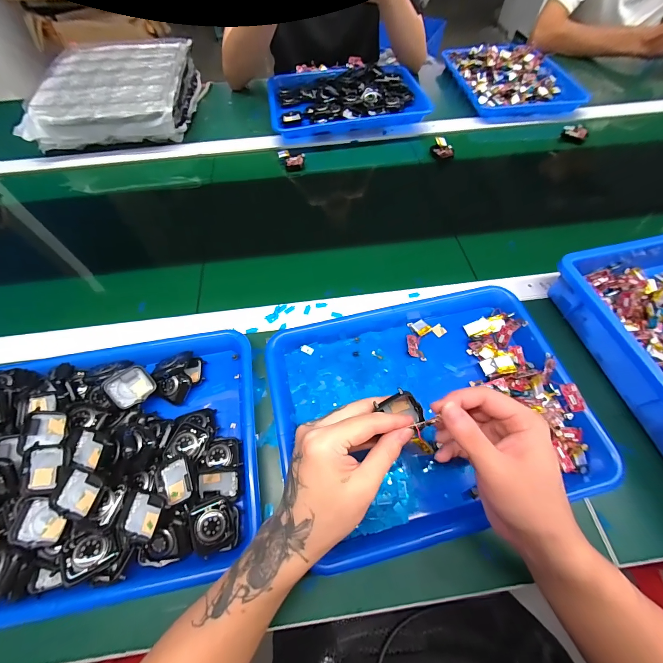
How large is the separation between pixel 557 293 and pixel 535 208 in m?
1.297

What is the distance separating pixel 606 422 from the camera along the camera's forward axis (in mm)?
372

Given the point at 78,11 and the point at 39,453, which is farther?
the point at 78,11

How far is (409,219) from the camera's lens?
1.916 m

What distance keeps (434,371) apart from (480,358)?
60 mm

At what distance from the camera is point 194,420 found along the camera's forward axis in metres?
0.331

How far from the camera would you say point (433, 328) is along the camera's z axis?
1.326 ft

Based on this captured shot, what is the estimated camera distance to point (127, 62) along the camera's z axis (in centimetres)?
63.3

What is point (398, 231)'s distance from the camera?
6.474 feet

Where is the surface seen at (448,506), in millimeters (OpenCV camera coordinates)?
(118, 177, 307)

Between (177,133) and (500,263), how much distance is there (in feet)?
5.504

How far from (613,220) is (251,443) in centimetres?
155.9

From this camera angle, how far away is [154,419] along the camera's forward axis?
0.342m

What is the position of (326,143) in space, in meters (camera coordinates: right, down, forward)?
(-0.011, -0.387, 0.628)

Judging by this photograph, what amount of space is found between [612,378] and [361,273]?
1.488 meters

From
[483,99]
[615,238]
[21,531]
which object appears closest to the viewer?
[21,531]

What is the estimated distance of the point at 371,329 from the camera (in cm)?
39.7

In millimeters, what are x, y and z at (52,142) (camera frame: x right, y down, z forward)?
(-531, -359, 579)

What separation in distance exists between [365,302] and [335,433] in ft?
0.827

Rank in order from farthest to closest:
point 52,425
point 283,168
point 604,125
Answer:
1. point 604,125
2. point 283,168
3. point 52,425

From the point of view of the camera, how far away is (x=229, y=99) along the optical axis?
0.740 metres

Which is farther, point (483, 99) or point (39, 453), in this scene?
point (483, 99)

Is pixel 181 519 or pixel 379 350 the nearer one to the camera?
pixel 181 519
